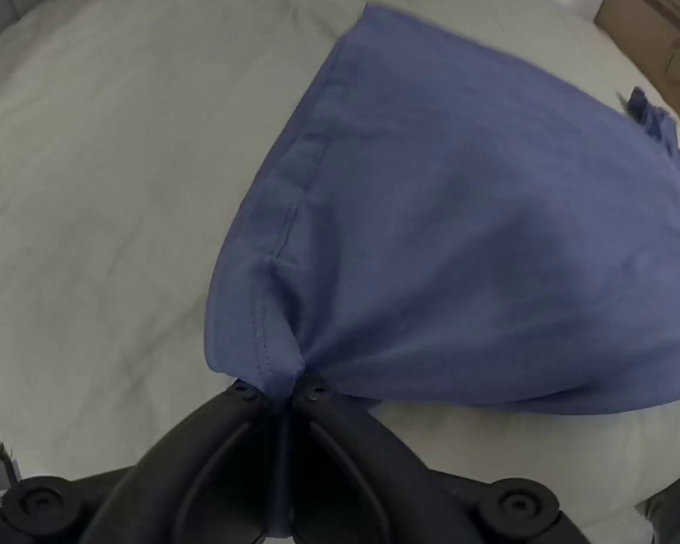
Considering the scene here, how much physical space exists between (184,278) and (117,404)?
2.73 inches

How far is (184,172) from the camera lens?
17.8 cm

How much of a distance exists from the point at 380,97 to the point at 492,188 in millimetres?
108

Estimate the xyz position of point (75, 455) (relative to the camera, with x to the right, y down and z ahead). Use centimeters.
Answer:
(-11.2, 9.0, 10.4)

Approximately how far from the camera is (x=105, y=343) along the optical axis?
0.13 metres

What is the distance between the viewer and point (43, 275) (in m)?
0.13

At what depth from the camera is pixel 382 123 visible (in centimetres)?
21.6

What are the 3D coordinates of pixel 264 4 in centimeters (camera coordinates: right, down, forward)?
(-7.7, -31.5, 29.9)

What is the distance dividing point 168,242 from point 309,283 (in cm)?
8.0

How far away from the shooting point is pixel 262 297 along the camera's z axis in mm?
135

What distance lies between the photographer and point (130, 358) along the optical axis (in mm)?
129

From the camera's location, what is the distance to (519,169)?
212 millimetres

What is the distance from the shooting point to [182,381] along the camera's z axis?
0.429 feet

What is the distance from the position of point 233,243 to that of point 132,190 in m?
0.08

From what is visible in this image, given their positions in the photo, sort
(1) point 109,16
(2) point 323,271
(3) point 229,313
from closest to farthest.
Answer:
(3) point 229,313, (2) point 323,271, (1) point 109,16

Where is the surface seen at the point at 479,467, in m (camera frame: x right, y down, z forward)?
(0.068, 0.092, 0.133)

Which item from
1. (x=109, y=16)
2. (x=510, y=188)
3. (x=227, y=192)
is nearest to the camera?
(x=227, y=192)

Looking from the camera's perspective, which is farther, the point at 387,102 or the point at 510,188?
the point at 387,102

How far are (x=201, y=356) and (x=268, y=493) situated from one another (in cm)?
7.1

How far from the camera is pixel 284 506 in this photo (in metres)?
0.09

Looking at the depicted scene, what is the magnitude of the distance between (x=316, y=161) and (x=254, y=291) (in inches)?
3.73

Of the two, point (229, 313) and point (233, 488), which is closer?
point (233, 488)

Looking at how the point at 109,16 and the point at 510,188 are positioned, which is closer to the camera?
the point at 510,188
